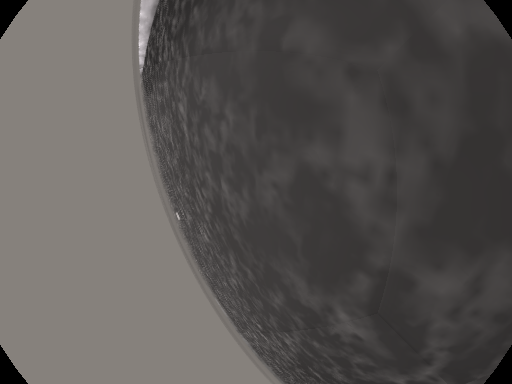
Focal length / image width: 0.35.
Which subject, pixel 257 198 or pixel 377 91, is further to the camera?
pixel 257 198

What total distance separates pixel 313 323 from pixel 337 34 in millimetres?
309

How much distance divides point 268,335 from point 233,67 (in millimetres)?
682

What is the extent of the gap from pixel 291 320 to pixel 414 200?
292mm

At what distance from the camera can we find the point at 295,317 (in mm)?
239

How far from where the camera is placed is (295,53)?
9.6 centimetres

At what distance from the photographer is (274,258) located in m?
0.225

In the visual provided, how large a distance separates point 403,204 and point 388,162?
0.025 m

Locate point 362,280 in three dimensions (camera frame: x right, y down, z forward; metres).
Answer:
(0.085, 0.071, 0.114)

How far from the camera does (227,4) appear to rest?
0.117m

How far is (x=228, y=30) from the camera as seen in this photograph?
13.6cm

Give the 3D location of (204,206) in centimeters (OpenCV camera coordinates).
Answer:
(-13.3, 3.8, 45.1)

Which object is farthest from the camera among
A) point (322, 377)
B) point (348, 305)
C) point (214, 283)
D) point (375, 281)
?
point (214, 283)

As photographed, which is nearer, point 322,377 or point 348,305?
point 348,305

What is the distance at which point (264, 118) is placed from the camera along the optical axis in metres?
0.149

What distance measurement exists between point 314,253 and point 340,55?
0.158 meters

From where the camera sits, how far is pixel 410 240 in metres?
0.075

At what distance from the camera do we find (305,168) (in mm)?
132

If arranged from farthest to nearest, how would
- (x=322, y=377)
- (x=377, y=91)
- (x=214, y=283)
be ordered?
1. (x=214, y=283)
2. (x=322, y=377)
3. (x=377, y=91)

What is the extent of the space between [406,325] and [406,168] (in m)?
0.128

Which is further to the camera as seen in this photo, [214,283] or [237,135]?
[214,283]

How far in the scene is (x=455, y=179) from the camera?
0.047 meters

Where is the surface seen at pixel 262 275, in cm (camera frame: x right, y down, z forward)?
(1.1, 14.3, 28.5)
